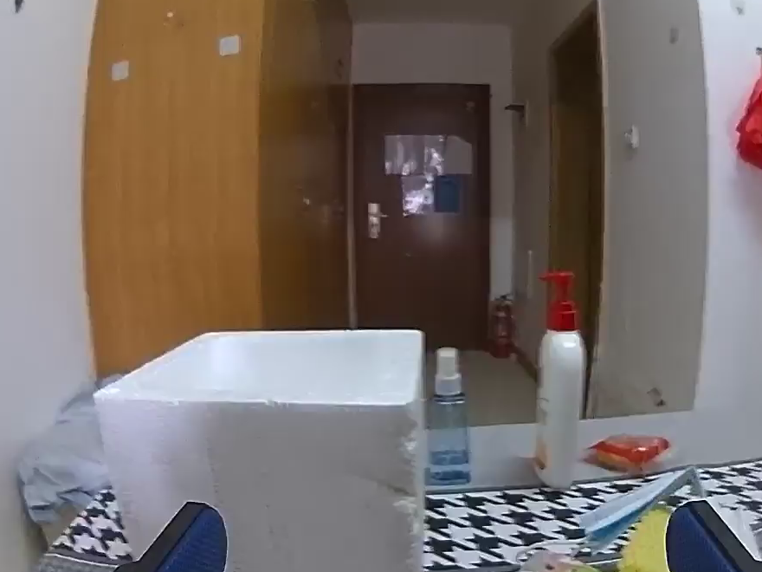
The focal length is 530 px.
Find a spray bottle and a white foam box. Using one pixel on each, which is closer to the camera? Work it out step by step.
Spray bottle: pixel (563, 350), depth ≈ 46.5 cm
White foam box: pixel (293, 432), depth ≈ 24.8 cm
Comparison: 24.8 < 46.5
Closer: white foam box
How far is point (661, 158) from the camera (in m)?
1.617
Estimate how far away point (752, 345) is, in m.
1.463
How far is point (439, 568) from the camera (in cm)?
37.1
